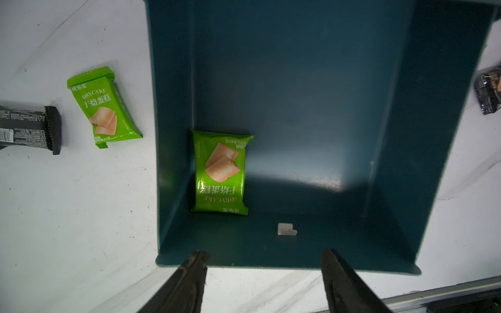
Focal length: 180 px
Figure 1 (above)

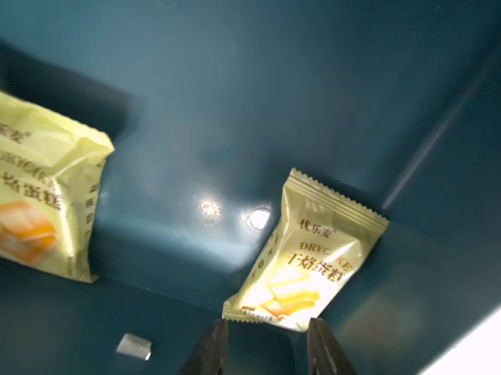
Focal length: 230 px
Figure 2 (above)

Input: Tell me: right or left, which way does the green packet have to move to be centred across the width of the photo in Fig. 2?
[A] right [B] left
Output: B
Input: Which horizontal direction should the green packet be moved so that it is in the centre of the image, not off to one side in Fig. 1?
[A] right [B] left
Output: A
